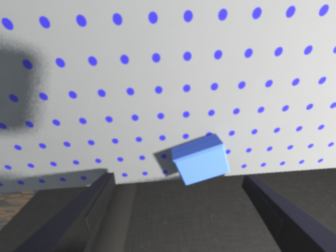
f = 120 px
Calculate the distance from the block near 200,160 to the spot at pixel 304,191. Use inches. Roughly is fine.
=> 19 inches
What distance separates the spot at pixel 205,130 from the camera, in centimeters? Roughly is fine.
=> 10 centimeters
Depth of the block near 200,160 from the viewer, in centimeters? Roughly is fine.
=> 9 centimeters
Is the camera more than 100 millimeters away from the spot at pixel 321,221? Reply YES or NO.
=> YES
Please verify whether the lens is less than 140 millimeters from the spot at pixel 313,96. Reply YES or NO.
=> YES
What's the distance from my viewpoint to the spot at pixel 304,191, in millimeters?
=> 353 millimeters
